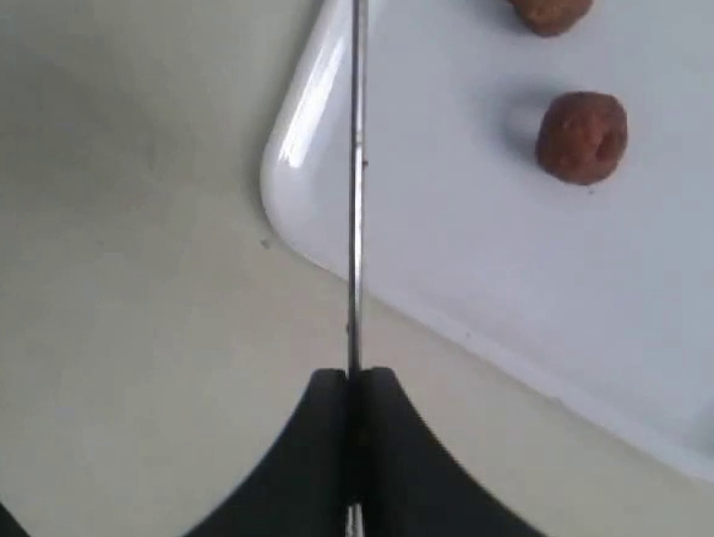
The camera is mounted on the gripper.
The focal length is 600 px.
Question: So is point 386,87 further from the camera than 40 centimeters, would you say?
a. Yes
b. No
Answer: b.

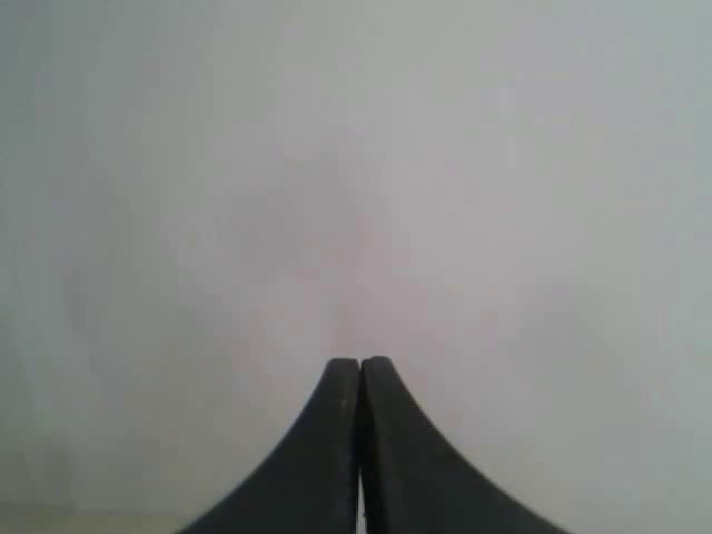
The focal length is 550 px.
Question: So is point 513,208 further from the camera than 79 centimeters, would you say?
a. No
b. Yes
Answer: a.

